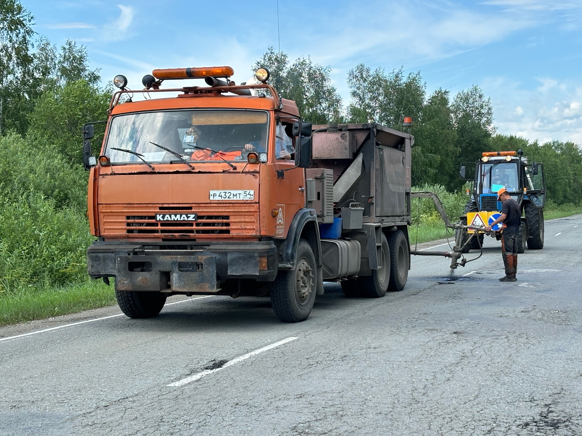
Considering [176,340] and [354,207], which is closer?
[176,340]

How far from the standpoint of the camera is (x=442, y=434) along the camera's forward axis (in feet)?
15.0

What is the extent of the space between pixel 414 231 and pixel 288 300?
23557 mm

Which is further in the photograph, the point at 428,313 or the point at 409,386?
the point at 428,313

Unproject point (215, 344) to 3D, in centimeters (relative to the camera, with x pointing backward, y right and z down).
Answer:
(-770, -83, 139)

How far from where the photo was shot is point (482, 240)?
22297 millimetres

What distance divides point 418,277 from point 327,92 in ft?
152

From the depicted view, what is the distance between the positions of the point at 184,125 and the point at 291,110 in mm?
1508

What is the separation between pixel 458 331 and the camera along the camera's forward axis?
8.37 metres

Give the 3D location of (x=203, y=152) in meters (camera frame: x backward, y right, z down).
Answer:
(-8.45, -1.05, -0.79)

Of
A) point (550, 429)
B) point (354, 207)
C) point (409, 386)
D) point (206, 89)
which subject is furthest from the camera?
point (354, 207)

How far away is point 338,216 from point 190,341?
13.1 feet

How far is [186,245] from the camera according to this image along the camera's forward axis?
27.5 ft

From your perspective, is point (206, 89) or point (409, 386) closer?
point (409, 386)

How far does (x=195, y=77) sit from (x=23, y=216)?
9.41 meters

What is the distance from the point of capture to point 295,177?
9.09 metres

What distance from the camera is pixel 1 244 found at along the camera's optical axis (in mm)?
14594

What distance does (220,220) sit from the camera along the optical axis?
324 inches

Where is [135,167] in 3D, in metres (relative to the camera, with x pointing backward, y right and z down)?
(-8.47, -1.88, -0.61)

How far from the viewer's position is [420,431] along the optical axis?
464 centimetres

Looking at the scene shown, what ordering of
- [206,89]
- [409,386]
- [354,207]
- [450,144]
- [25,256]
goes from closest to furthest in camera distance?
[409,386]
[206,89]
[354,207]
[25,256]
[450,144]

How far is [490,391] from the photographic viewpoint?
562 cm

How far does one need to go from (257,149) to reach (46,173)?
16.7 metres
